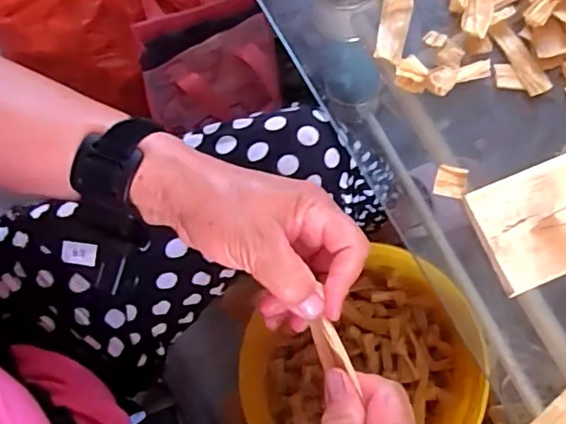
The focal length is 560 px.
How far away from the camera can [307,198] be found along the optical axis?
12.66 inches

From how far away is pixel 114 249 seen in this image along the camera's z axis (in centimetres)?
33.7

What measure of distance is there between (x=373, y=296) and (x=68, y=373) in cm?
37.4

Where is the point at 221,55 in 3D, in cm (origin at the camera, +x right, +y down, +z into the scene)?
(-7.5, -19.6, 69.7)

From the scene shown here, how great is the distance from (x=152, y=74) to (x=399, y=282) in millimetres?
390

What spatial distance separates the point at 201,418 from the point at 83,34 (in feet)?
1.786

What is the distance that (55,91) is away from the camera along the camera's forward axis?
1.147ft

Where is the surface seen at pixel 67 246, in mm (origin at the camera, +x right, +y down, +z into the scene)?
(-122, 18, 348)

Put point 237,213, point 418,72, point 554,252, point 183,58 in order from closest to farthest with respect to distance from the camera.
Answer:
point 237,213 → point 554,252 → point 418,72 → point 183,58

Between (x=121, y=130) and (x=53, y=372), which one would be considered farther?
(x=53, y=372)

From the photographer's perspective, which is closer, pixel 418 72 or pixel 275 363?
pixel 418 72

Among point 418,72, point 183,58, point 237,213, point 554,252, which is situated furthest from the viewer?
point 183,58

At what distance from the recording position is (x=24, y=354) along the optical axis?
1.404 ft

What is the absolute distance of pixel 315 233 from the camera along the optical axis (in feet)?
1.054

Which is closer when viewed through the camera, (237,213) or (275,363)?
(237,213)

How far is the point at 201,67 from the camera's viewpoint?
2.272 feet

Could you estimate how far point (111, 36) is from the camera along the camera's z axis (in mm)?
786

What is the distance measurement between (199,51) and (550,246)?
0.475m

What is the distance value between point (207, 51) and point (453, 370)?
49.8 centimetres

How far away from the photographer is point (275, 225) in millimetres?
308

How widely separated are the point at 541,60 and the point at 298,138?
0.662 ft

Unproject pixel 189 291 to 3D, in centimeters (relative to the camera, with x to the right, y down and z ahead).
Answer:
(-7.0, 6.1, 46.0)

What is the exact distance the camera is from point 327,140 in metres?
0.430
